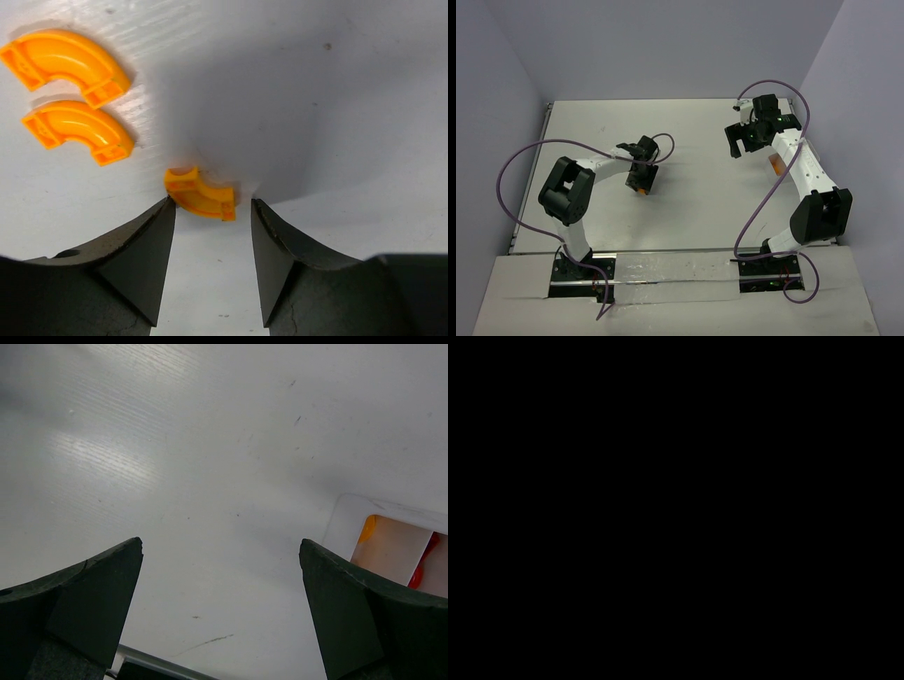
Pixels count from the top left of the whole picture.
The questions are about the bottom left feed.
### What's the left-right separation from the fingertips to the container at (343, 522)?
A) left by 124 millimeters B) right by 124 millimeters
B

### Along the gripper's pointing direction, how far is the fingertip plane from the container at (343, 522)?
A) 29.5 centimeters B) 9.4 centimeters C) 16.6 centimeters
B

